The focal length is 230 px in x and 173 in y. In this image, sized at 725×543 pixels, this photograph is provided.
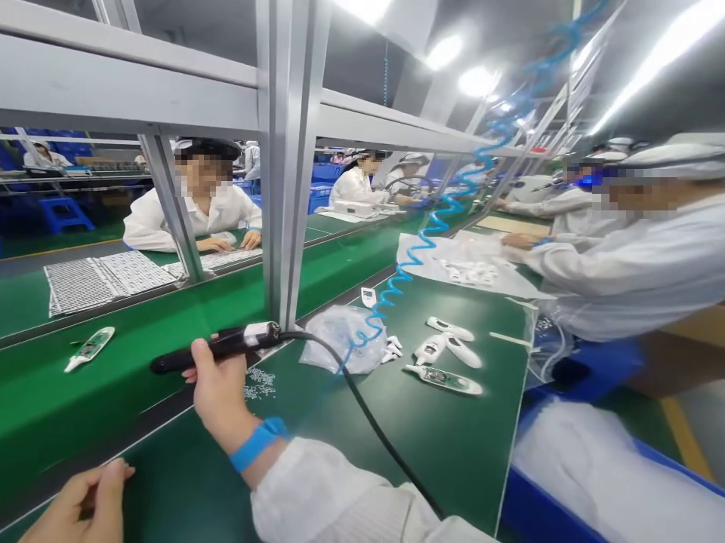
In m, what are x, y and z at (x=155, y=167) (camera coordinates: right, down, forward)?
(-0.381, -0.263, 0.346)

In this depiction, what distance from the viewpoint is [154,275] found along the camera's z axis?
546 mm

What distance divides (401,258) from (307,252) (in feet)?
1.158

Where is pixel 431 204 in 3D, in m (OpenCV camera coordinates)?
(0.545, -0.743, 2.190)

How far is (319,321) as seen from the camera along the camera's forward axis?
0.468 metres

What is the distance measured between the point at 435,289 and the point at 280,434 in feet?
2.192

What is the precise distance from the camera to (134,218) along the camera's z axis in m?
0.613

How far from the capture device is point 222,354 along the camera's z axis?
266 millimetres

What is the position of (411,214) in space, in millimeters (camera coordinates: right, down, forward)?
(340, -555, 1894)

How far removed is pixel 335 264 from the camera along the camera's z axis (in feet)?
2.723

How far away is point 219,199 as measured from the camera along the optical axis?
0.858m

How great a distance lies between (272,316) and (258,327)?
109 millimetres

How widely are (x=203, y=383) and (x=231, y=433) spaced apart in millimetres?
71

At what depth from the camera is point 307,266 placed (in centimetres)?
77.1

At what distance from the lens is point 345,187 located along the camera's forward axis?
1685 millimetres

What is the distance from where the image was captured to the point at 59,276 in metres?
0.445
